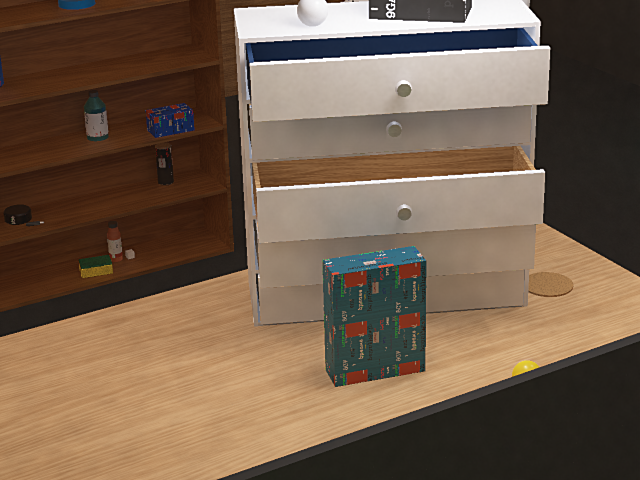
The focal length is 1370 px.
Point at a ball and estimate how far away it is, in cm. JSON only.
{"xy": [312, 12], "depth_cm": 235.3}
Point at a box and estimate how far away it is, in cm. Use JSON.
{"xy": [374, 315], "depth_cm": 233.5}
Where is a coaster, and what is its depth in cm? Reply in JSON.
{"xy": [549, 284], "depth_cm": 269.0}
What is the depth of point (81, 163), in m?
4.380
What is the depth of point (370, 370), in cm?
237.9
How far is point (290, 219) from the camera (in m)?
2.356
